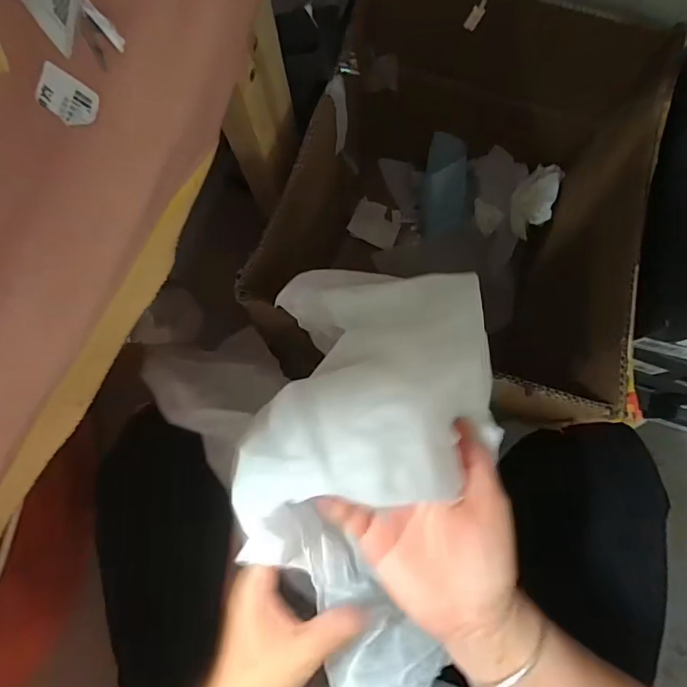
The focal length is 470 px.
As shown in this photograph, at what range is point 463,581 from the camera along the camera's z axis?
0.280 m

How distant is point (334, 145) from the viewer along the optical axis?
0.487 m

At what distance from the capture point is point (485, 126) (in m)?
0.707

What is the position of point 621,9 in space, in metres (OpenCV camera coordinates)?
(0.304, -0.365, 0.479)

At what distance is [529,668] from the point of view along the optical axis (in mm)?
283

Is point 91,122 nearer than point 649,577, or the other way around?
point 91,122

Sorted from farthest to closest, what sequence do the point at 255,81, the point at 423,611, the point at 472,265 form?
the point at 472,265 → the point at 255,81 → the point at 423,611

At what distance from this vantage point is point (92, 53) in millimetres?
201

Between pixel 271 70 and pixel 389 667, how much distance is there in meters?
0.461

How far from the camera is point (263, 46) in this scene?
1.176ft

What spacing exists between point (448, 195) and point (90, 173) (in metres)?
0.608

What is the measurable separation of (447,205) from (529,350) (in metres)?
0.262

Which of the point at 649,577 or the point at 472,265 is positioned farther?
the point at 472,265

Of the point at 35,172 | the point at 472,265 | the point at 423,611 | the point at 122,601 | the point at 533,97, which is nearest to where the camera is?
the point at 35,172

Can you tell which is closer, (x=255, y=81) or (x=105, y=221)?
(x=105, y=221)

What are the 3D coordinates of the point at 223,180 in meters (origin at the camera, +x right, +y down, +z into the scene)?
(-0.167, -0.230, 0.661)

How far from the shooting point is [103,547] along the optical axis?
44.1cm

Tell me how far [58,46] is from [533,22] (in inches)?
23.97

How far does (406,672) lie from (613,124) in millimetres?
651

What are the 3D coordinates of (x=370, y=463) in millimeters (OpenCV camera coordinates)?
(15, 60, 247)

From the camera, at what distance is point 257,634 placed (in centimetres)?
30.4

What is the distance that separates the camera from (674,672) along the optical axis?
712mm

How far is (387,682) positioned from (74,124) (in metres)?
0.376
